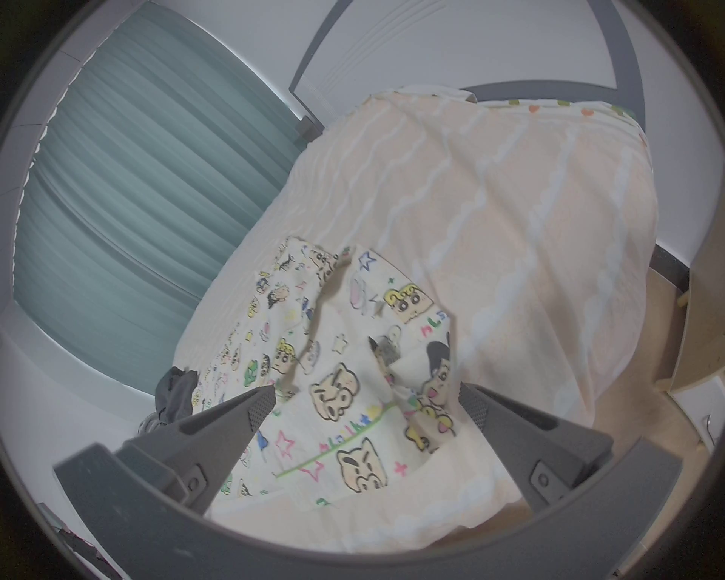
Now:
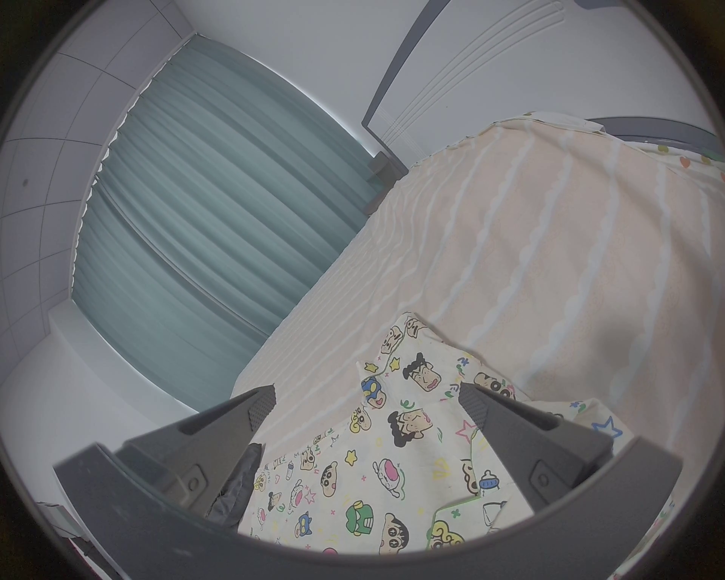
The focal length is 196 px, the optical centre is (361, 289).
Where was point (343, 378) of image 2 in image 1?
[250, 292]
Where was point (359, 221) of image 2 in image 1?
[283, 180]
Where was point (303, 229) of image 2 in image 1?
[229, 190]
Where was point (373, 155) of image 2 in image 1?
[299, 118]
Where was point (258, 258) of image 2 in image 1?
[187, 221]
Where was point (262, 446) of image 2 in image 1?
[197, 374]
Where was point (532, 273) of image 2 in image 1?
[352, 193]
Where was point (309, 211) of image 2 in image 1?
[235, 173]
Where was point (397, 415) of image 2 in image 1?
[271, 292]
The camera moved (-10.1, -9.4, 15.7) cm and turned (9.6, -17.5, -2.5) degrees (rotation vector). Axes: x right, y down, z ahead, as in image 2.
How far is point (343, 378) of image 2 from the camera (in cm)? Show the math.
Match in image 1: (250, 292)
Lens distortion: too large to triangulate
Depth by eye ≈ 37.1 cm
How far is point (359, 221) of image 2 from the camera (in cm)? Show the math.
Match in image 1: (283, 180)
Lens distortion: too large to triangulate
Depth by eye ≈ 147.8 cm
